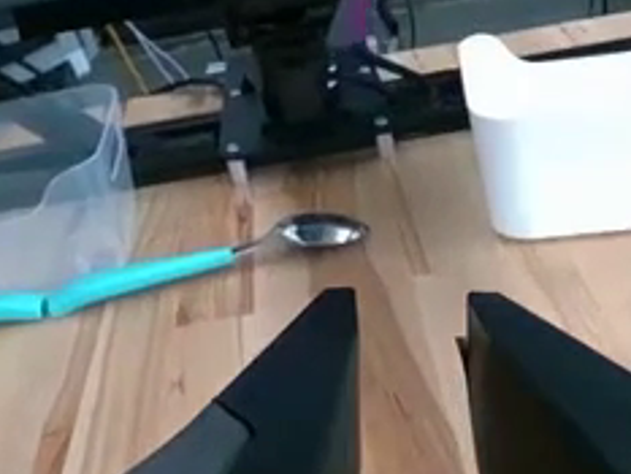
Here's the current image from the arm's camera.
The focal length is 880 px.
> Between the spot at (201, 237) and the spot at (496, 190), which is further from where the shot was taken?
The spot at (201, 237).
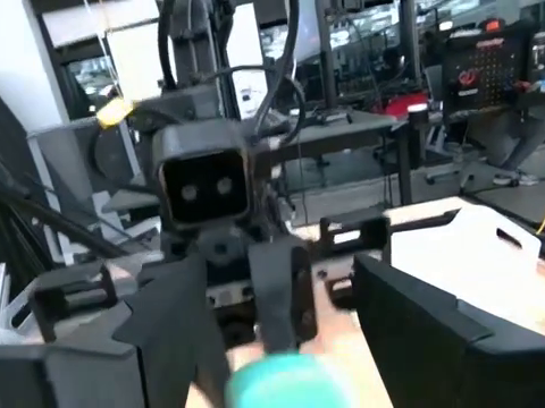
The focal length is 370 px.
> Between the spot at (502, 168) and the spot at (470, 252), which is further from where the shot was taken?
The spot at (502, 168).
